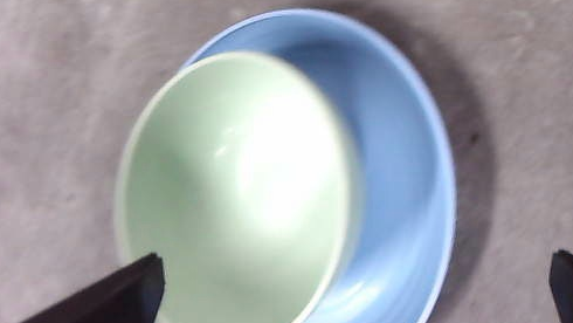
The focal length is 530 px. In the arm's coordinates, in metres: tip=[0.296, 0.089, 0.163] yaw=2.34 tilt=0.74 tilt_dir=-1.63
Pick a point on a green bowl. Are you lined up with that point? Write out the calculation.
Green bowl: at (239, 185)
Where the gripper would land if it went straight down: (514, 248)
Offset right in the picture ≈ -0.158 m
Offset up in the picture ≈ 0.031 m
Picture right, in the arm's axes = (cos(yaw), sin(yaw)) = (cos(2.34), sin(2.34)) = (-0.696, 0.718)
Picture up, in the arm's axes = (-sin(yaw), cos(yaw)) = (-0.718, -0.696)
Move = offset right * picture right + offset up * picture up = -0.158 * (-0.696, 0.718) + 0.031 * (-0.718, -0.696) = (0.088, -0.135) m
Target = tip + move = (0.296, 0.089) + (0.088, -0.135) = (0.384, -0.046) m
Length of the move = sqrt(0.088^2 + (-0.135)^2) = 0.161 m
Lined up (within 0.02 m)? 0.161 >= 0.02, so no
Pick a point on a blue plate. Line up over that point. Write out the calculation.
Blue plate: at (374, 313)
Where the gripper would land if it went straight down: (514, 248)
Offset right in the picture ≈ -0.069 m
Offset up in the picture ≈ -0.034 m
Picture right, in the arm's axes = (cos(yaw), sin(yaw)) = (cos(2.34), sin(2.34)) = (-0.696, 0.718)
Picture up, in the arm's axes = (-sin(yaw), cos(yaw)) = (-0.718, -0.696)
Move = offset right * picture right + offset up * picture up = -0.069 * (-0.696, 0.718) + (-0.034) * (-0.718, -0.696) = (0.072, -0.026) m
Target = tip + move = (0.296, 0.089) + (0.072, -0.026) = (0.368, 0.063) m
Length of the move = sqrt(0.072^2 + (-0.026)^2) = 0.077 m
Lined up before moving (within 0.02 m)? 0.077 >= 0.02, so no
